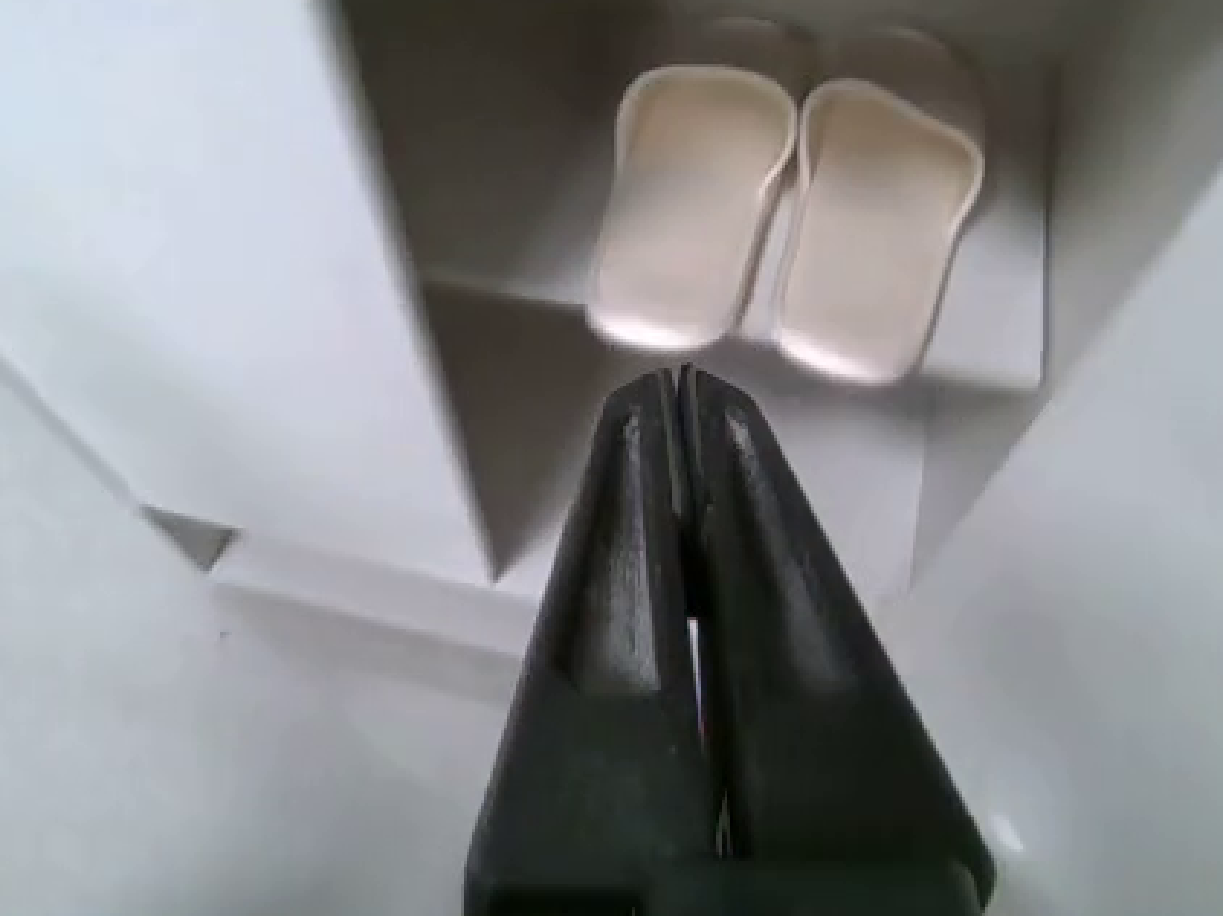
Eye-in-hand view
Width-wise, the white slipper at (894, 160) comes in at 8.6 cm.
